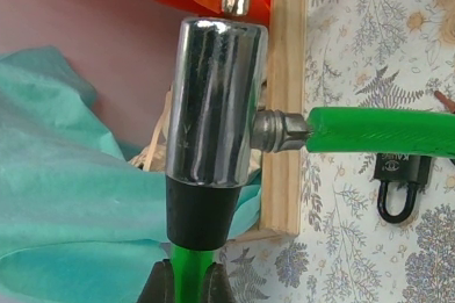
(1) Does the chrome cylinder at (222, 53) measure less than 5 centimeters from side to side? Yes or no?
Solution: Yes.
(2) Compute the norm of the vector from the black padlock at (399, 168) to the chrome cylinder at (222, 53). Answer in cm. Tell me briefly.
Solution: Looks like 40.1 centimeters.
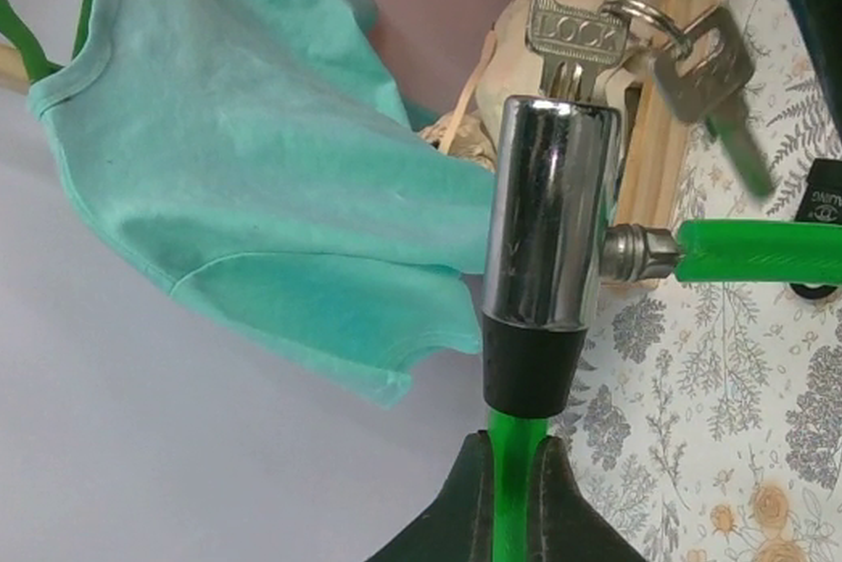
(3) Compute the norm of the vector from the thin silver key at (577, 37) to the chrome cylinder at (559, 134). Answer in cm. Tell me briefly.
Solution: Looks like 2.0 centimeters.
